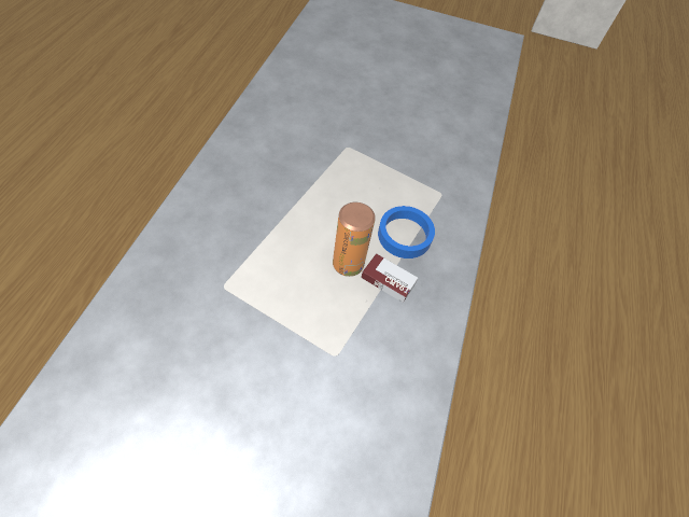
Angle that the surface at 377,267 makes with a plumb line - 90°
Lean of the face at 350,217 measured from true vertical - 89°
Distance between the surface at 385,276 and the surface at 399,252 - 5.9 centimeters
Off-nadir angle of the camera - 33°
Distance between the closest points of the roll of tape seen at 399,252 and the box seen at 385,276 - 2.7 centimeters
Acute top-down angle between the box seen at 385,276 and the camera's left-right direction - 33°
